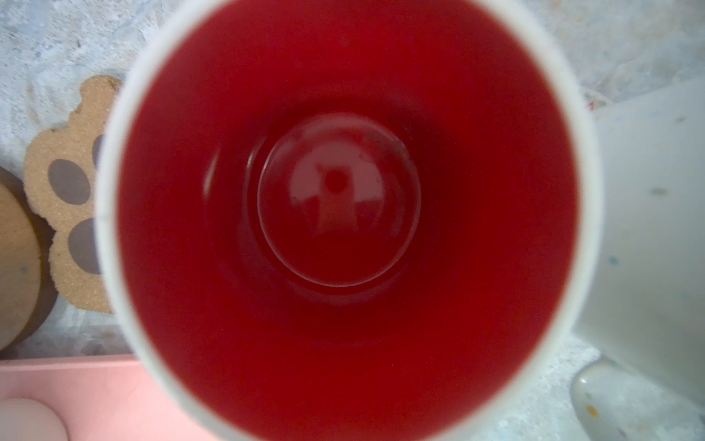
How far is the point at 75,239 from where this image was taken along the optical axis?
5.34 inches

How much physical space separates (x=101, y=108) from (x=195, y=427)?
177mm

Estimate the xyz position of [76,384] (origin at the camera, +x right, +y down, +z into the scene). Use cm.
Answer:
(-15.2, 9.2, 14.6)

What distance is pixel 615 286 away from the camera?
0.208 ft

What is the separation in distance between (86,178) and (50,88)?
0.05m

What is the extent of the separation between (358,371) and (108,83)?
17.3 centimetres

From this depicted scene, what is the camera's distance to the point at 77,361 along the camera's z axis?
139 millimetres

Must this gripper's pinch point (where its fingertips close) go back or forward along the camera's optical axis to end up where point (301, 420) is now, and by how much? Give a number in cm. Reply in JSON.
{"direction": "back", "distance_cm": 4.3}

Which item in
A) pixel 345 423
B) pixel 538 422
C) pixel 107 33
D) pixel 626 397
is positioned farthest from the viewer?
pixel 538 422

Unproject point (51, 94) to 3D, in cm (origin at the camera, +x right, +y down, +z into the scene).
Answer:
(-15.4, -6.5, 13.5)

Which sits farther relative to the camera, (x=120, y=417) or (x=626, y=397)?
(x=120, y=417)

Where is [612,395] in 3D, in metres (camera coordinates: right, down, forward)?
(0.102, 0.059, 0.090)

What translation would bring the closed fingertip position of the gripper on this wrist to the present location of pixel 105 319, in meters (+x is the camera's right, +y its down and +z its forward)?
(-0.134, 0.005, 0.053)

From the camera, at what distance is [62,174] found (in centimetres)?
13.3

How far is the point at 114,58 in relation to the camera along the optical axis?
0.437 feet

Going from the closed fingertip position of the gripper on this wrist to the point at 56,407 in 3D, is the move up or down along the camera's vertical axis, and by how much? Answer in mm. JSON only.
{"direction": "down", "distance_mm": 55}

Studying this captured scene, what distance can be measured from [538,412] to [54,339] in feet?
0.97

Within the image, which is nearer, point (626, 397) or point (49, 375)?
point (626, 397)

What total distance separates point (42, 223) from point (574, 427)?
0.33m

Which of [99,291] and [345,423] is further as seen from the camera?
[99,291]

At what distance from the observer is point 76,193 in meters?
0.13

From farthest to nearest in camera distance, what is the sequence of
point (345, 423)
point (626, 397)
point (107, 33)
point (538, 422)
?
1. point (538, 422)
2. point (107, 33)
3. point (626, 397)
4. point (345, 423)

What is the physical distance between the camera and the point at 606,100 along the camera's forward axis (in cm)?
13.4

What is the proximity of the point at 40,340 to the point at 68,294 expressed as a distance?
0.04m

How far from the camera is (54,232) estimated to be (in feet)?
0.45

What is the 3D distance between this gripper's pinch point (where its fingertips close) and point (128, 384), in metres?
0.14

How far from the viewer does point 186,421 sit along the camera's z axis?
149 millimetres
